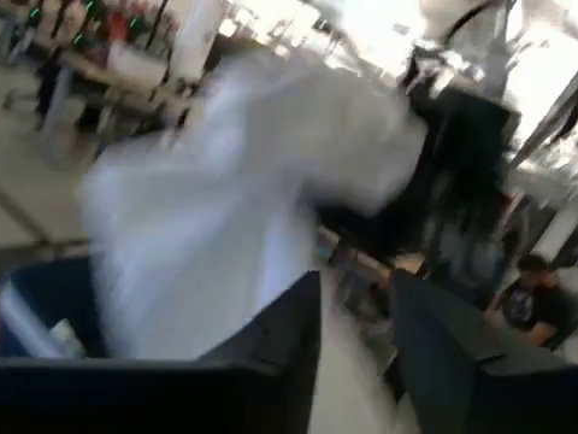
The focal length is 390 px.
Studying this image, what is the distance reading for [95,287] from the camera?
0.51 meters

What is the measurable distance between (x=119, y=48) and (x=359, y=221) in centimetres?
372.0

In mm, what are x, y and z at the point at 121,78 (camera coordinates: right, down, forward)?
(-1388, -1147, 3360)

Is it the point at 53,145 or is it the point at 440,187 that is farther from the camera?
the point at 53,145

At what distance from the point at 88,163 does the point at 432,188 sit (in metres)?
4.00

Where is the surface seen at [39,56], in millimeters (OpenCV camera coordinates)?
(-2094, -1354, 3451)

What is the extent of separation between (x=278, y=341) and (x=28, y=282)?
0.46 meters

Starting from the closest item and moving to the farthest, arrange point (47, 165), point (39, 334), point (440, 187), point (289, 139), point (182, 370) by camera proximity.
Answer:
point (182, 370) → point (289, 139) → point (440, 187) → point (39, 334) → point (47, 165)

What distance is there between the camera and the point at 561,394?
0.04m

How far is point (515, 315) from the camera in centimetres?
277.0

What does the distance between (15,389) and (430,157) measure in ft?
0.74

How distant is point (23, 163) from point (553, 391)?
12.178 feet

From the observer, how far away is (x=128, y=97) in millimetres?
3739

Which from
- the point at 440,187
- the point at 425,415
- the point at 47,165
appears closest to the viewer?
the point at 425,415

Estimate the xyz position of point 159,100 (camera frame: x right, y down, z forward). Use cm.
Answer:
(-123.6, -111.9, 386.8)

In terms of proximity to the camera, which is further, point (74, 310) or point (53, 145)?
point (53, 145)

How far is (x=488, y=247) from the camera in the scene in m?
0.21

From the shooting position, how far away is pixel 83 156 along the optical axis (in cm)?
379.1

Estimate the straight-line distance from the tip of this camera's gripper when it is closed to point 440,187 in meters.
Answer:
0.14

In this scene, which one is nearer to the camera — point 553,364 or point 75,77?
point 553,364

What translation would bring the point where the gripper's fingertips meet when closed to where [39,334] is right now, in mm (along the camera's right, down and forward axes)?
(-264, 95, 293)

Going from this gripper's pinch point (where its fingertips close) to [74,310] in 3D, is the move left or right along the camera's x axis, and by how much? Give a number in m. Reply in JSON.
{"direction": "left", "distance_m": 0.279}

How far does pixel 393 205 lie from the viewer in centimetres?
22.3

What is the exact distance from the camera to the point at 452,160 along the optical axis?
22.9cm

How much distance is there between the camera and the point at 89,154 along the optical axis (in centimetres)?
388.4

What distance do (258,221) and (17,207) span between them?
9.460ft

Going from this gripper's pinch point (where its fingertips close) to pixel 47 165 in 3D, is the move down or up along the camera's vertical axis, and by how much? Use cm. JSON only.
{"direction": "up", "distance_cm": 42.9}
